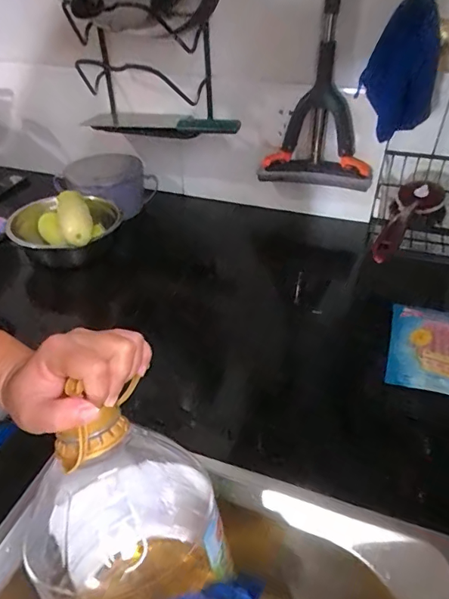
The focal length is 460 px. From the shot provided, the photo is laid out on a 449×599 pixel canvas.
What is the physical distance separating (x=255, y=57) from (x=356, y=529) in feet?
2.38

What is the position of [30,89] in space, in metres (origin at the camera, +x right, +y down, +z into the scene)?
(-0.404, -0.436, 0.947)

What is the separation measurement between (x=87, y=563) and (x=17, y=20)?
94.0cm

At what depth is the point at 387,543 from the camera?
398mm

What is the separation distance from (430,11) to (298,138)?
0.33 meters

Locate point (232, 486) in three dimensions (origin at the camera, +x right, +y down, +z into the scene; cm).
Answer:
(0.8, 18.4, 44.7)

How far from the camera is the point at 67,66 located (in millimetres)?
873

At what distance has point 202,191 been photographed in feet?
3.13

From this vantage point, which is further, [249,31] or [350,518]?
[249,31]

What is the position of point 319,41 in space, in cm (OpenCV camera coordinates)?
(14.3, -39.0, 69.4)

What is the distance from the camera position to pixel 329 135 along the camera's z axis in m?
0.77

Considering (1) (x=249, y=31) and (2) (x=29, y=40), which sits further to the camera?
(2) (x=29, y=40)

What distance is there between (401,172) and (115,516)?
2.294ft

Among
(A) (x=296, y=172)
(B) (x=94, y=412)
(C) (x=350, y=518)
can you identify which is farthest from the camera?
(A) (x=296, y=172)

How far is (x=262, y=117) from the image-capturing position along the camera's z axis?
815 millimetres

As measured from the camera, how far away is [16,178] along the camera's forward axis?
101.4cm

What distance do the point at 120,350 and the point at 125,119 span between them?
701 mm

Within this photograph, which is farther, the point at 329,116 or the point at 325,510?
the point at 329,116

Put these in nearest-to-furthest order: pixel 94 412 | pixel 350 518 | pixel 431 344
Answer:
pixel 94 412, pixel 350 518, pixel 431 344

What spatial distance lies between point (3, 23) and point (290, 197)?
0.66m

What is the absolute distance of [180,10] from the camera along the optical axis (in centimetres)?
70.3

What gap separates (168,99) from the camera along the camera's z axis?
83.4 cm

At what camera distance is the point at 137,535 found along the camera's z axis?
1.569 feet
